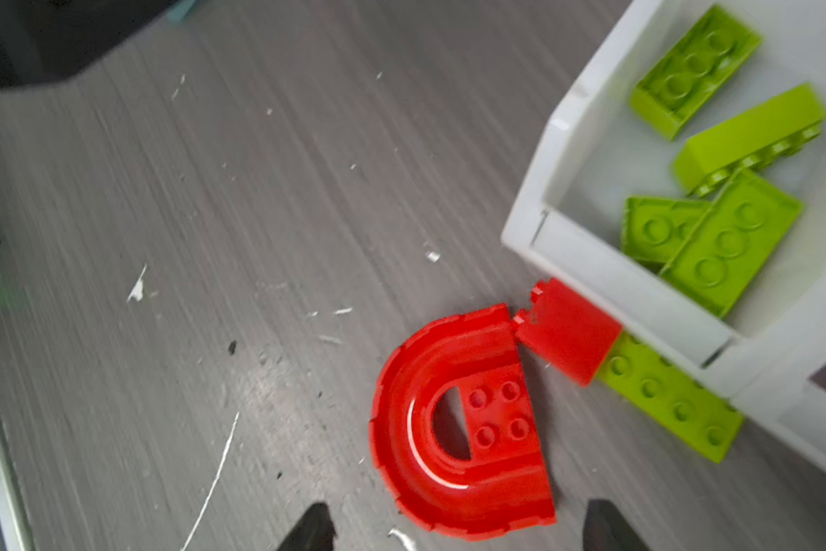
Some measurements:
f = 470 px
To be centred horizontally in the shot, must the lime green brick at [716, 47] move to the right or to the left?
Left
what sideways direction should the red lego at [565, 329] move in to be centred in the image horizontally?
Left
Does the red lego at [565, 329] stay within the width that fits between gripper fingers opened to 9 centimetres?
Yep
In the displayed image, does the lime green brick at [716, 47] lie down or up relative to the red lego at [565, 329]?
Up
Is the lime green brick at [716, 47] broader than 1 centimetre?
Yep
